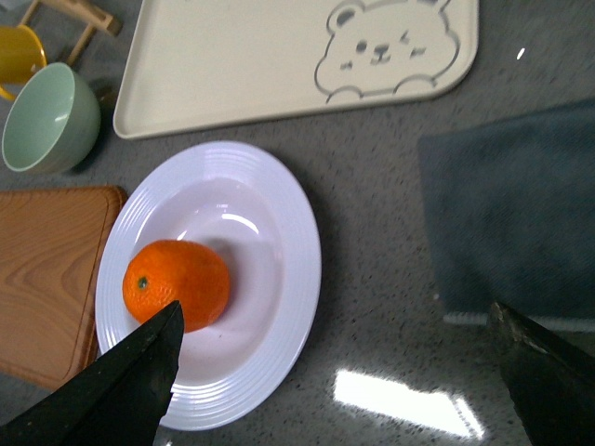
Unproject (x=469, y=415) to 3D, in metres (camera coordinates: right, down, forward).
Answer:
(0.098, 0.108, 0.210)

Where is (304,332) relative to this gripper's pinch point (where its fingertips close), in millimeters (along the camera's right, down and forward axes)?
(-4, 44, 134)

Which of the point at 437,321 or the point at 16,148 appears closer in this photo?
the point at 437,321

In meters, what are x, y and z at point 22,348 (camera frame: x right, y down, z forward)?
(-0.291, 0.129, 0.388)

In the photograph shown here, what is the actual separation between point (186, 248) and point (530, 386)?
228 mm

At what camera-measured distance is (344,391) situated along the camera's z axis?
24.4cm

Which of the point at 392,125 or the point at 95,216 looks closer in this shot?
the point at 392,125

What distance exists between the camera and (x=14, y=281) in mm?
427

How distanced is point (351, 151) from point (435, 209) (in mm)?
82

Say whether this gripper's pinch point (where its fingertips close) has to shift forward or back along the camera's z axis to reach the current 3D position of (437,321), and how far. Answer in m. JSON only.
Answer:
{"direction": "forward", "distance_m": 0.129}

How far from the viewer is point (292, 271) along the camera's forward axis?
253 mm

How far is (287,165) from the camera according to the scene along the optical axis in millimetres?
314

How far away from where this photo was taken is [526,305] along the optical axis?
204 mm

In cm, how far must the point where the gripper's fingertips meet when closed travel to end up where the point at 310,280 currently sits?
14.5

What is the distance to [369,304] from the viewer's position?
251 millimetres

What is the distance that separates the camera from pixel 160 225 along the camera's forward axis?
33.2 centimetres

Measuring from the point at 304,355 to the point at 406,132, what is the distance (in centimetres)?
17.8

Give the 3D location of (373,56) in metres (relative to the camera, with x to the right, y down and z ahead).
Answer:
(0.061, -0.139, 0.299)

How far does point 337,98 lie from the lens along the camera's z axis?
304 mm

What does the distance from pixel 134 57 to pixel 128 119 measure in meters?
0.08

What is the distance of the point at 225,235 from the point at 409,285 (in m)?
0.16

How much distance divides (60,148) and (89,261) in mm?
128

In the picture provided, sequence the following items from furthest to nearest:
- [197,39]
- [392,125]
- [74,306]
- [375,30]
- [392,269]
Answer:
[197,39], [74,306], [375,30], [392,125], [392,269]

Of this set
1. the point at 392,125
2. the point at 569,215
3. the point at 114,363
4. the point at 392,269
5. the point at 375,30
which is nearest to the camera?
the point at 114,363

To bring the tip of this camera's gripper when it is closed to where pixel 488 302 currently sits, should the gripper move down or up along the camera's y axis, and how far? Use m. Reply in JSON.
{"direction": "down", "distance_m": 0.021}

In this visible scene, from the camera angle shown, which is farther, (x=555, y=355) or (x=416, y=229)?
(x=416, y=229)

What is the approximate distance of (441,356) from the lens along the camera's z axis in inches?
8.81
